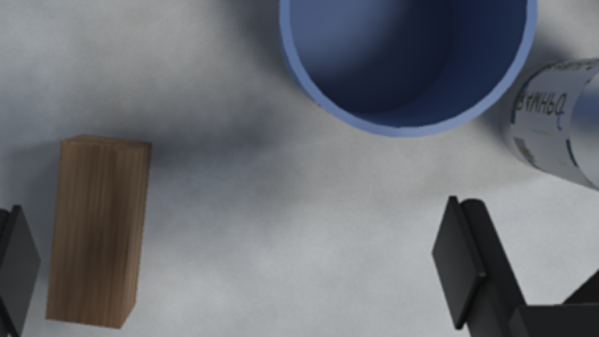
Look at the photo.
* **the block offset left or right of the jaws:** 5.5 cm to the left
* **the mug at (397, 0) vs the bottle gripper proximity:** the bottle
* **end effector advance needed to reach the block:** 6.2 cm
